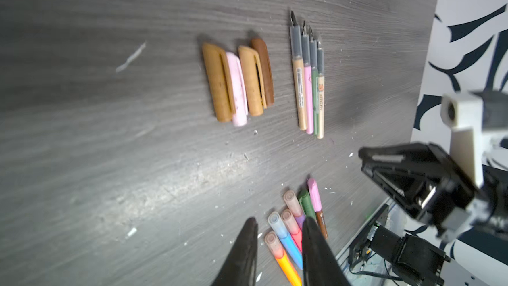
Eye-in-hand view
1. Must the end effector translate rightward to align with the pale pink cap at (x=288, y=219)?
Yes.
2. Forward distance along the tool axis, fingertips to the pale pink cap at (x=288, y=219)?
0.107 metres.
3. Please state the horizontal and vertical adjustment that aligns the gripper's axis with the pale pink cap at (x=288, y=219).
Right by 0.014 metres and down by 0.130 metres.
